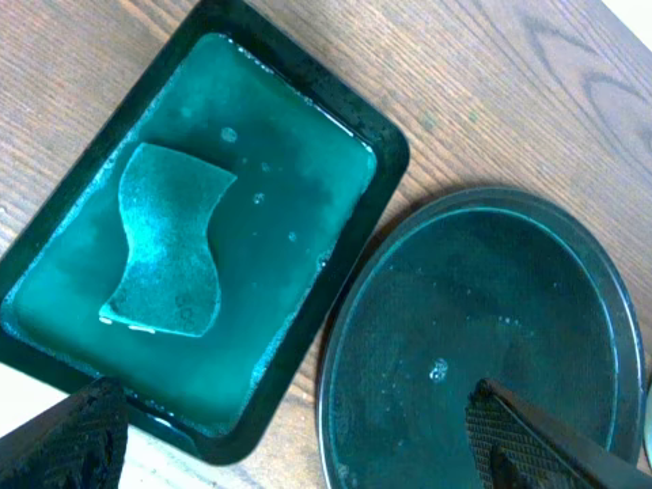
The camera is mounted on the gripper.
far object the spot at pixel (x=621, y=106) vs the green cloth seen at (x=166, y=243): The spot at pixel (x=621, y=106).
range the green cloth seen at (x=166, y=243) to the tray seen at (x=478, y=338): 28 cm.
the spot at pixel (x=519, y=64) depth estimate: 45 cm.
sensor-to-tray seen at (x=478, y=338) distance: 40 cm.
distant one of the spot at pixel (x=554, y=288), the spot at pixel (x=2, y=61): The spot at pixel (x=554, y=288).
